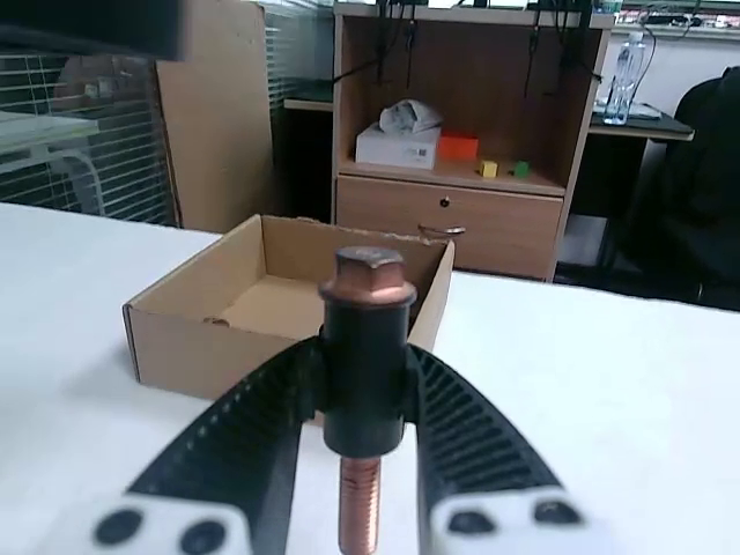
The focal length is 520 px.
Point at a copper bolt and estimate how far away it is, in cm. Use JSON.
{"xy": [361, 473], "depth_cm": 13.2}
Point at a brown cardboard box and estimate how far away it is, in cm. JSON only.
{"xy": [256, 280], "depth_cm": 41.0}
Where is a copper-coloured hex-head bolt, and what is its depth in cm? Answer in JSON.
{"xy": [368, 274], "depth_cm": 11.7}
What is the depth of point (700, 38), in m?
1.832
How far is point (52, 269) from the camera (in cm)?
41.7
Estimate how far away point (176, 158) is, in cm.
121.0
